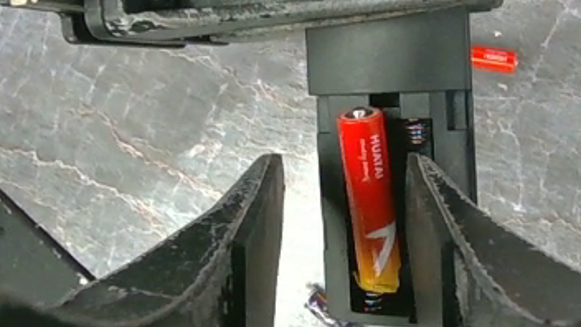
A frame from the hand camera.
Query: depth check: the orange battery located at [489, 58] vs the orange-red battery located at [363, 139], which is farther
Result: The orange battery
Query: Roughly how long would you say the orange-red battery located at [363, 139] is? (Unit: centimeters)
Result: Approx. 4.3cm
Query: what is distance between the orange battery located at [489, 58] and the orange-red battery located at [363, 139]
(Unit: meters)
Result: Approx. 0.172m
